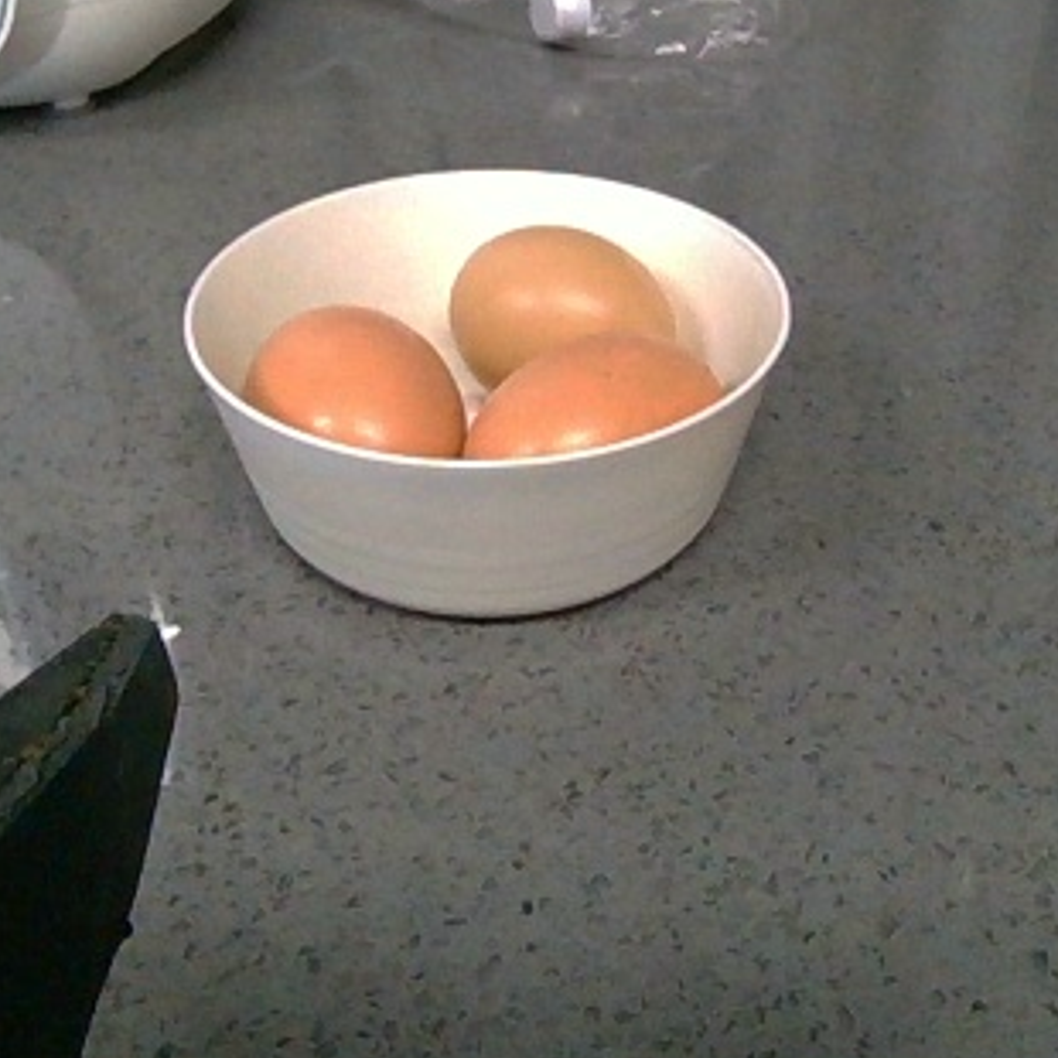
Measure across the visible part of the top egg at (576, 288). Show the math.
Actual size ≈ 4.4 cm
Opposite edges: (452, 322), (650, 269)
Apparent size = √((650 − 452)² + (322 − 269)²) = 205 px
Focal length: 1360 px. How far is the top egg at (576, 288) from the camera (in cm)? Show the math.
Distance from the camera = focal length × actual size ÷ apparent size = 1360 × 4.4 ÷ 205 = 29.2 cm
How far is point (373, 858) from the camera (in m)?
0.209
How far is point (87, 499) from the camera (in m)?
0.285
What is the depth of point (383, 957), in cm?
19.4
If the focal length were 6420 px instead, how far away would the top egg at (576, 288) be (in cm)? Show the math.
Distance from the camera = focal length × actual size ÷ apparent size = 6420 × 4.4 ÷ 205 = 137.8 cm
